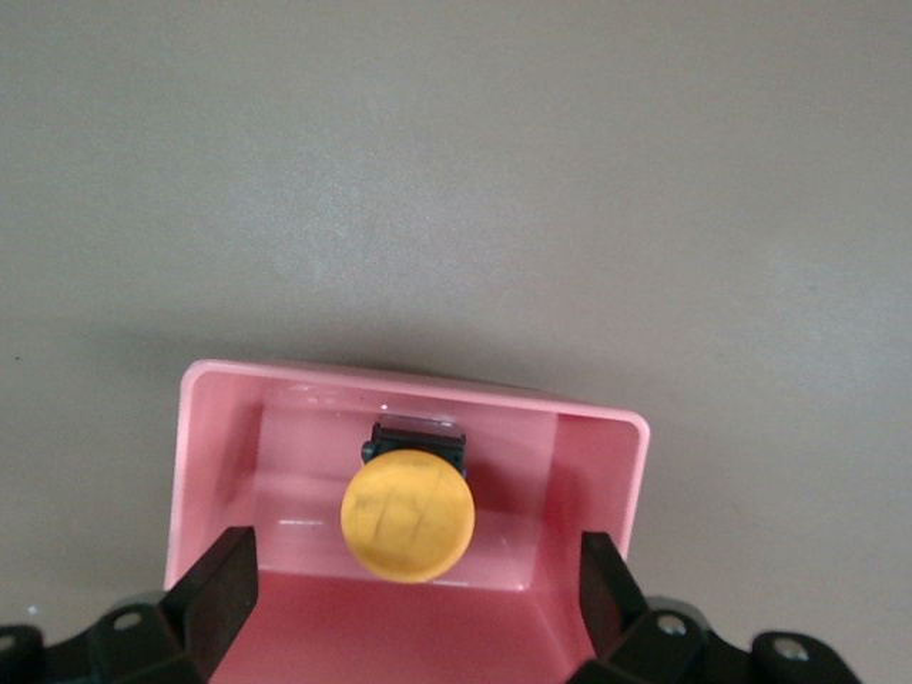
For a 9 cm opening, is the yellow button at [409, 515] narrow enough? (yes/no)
Yes.

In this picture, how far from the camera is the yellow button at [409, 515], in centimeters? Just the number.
15.8

